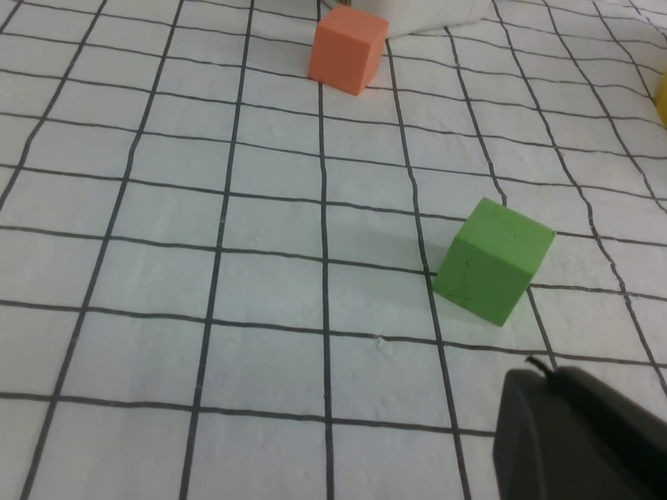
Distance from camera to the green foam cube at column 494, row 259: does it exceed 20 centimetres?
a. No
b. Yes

b. Yes

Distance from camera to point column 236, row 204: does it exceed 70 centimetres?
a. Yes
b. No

b. No

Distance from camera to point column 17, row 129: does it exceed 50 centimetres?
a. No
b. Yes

a. No

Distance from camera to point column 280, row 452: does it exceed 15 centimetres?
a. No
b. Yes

b. Yes

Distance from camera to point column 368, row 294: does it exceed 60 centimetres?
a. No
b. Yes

a. No

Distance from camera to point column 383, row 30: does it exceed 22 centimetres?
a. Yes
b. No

a. Yes

